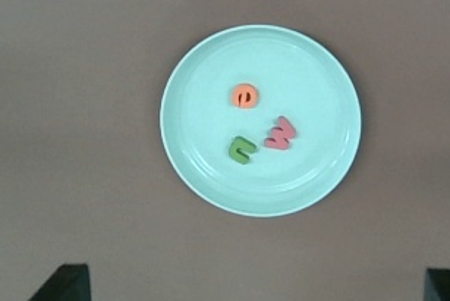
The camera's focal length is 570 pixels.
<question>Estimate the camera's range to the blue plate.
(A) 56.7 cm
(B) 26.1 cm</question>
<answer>(A) 56.7 cm</answer>
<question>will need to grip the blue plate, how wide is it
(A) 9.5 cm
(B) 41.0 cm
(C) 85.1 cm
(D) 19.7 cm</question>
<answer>(D) 19.7 cm</answer>
